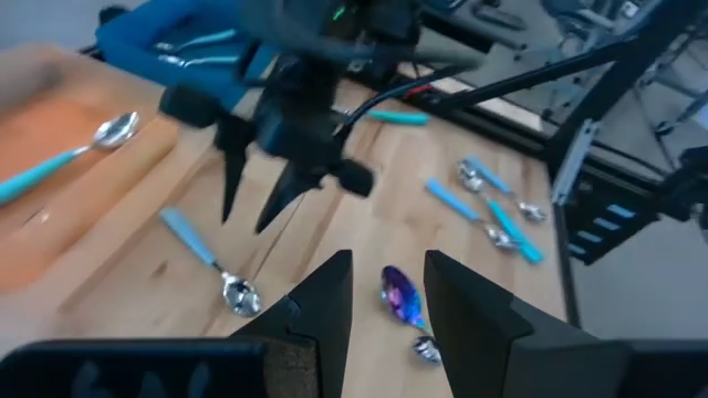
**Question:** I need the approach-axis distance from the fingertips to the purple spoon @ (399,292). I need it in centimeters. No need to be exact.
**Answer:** Something like 23 centimeters.

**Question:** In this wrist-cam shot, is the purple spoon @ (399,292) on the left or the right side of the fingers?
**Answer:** Easy: right.

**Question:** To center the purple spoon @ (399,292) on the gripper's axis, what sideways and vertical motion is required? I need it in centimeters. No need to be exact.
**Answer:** Go 3 centimeters right and 16 centimeters down.

